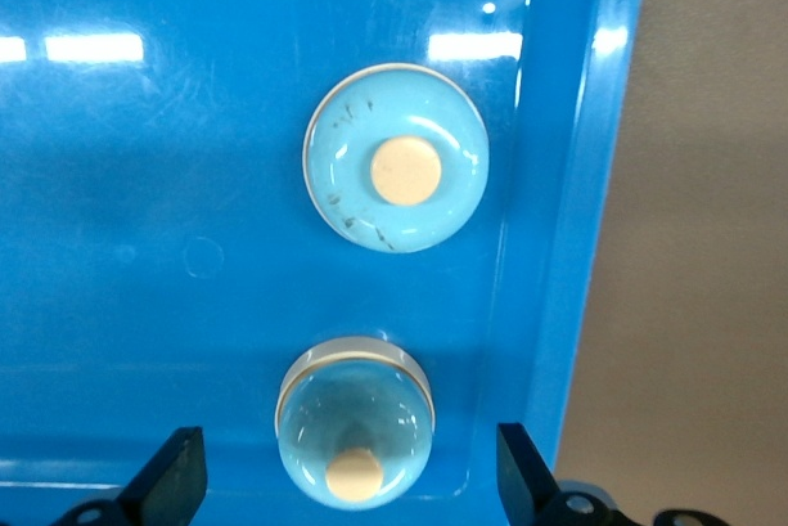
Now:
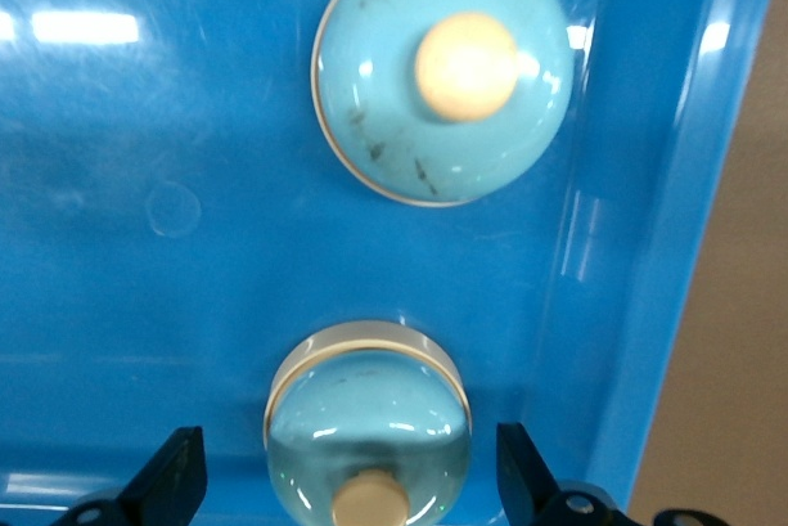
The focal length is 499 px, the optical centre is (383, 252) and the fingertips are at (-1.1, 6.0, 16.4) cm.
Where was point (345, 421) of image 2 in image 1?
[336, 414]
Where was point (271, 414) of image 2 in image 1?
[281, 409]
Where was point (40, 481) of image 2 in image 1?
[69, 466]
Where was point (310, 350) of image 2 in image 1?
[310, 359]
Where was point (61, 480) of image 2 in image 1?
[90, 465]
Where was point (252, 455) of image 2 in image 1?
[267, 442]
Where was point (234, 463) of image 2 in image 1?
[252, 449]
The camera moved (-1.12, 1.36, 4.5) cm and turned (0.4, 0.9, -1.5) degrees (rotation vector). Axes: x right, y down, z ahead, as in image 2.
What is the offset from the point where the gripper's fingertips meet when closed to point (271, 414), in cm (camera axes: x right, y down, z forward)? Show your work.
Match in image 1: (281, 409)
Lens distortion: small
With the camera's turn undone = (281, 409) rotated by (-0.4, -0.9, 1.5) degrees = (268, 411)
Disparity in x = 268 - 271 = -3 px, too small to triangulate
Depth ≈ 14.4 cm
Right of the camera = (x - centre x) × depth / focal length = (271 - 383) × 14.4 / 499 = -3.2 cm
Down from the camera = (y - centre y) × depth / focal length = (414 - 252) × 14.4 / 499 = 4.7 cm
Offset = (right, down, depth) - fingertips = (-3.2, 4.7, 14.4) - (-1.1, 6.0, 16.4) = (-2.1, -1.3, -2.0) cm
Would closing now pinch that exact spot? maybe
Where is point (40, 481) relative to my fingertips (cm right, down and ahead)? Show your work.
Match in image 1: (69, 466)
Lens distortion: small
With the camera's turn undone = (69, 466) rotated by (-0.4, -0.9, 1.5) degrees = (51, 464)
Disparity in y = 464 - 481 = -17 px
Pixels from centre = 464 - 252 = 212 px
Depth = (focal length × move down - pixels from centre × move ahead) / disparity = (499 × 1.36 - 212 × 4.5) / (-17) = (678.64 - 954) / (-17) = -275.36 / (-17) = 16.2 cm
Right of the camera ≈ -11.3 cm
Down from the camera ≈ 7.5 cm
Offset = (right, down, depth) - fingertips = (-11.3, 7.5, 16.2) - (-1.1, 6.0, 16.4) = (-10.2, 1.5, -0.2) cm
Would closing now pinch that exact spot? no
